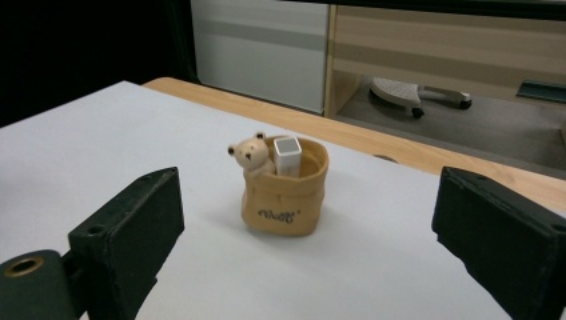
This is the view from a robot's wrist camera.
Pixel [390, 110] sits 1.816 metres from the camera.
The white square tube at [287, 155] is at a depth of 0.237 metres.
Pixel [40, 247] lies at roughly 0.281 metres from the camera.
